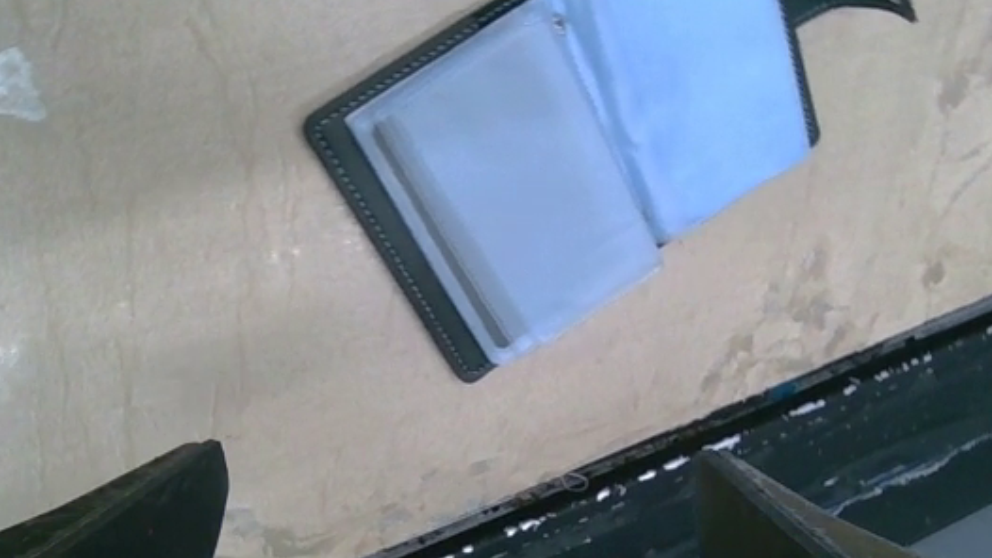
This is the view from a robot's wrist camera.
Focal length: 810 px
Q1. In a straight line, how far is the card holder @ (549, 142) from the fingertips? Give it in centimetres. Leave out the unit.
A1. 13.0

